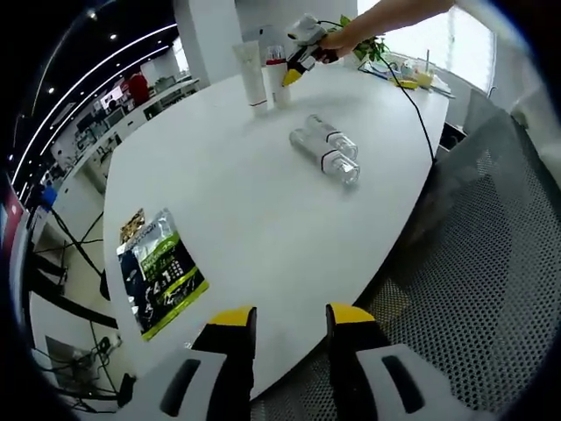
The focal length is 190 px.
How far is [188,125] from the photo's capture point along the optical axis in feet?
1.406

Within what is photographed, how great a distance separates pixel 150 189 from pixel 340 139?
0.345m

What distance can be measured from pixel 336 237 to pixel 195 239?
16.0 centimetres

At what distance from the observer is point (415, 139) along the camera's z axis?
0.277 meters

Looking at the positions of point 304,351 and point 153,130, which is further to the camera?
point 153,130

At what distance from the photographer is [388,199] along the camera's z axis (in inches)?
7.97

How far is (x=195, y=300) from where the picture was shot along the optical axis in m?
0.159

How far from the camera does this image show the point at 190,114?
504 millimetres

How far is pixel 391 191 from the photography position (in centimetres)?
20.8

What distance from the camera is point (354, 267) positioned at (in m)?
0.163

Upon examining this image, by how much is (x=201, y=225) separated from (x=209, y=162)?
0.134m

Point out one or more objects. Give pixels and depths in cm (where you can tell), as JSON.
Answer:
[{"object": "grey mesh chair", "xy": [478, 246]}, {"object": "black cable", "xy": [413, 103]}, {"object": "bottle", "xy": [280, 89], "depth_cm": 34.7}, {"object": "tall white tube", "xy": [251, 77], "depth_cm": 29.2}]

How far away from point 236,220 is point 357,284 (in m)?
0.148

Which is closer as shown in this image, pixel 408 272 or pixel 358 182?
pixel 408 272

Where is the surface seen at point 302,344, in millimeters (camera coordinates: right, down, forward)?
(11, 101, 130)

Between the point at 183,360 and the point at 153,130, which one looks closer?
the point at 183,360

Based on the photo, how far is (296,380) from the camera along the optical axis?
0.112 metres

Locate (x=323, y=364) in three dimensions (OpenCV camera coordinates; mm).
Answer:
(28, 117, 118)
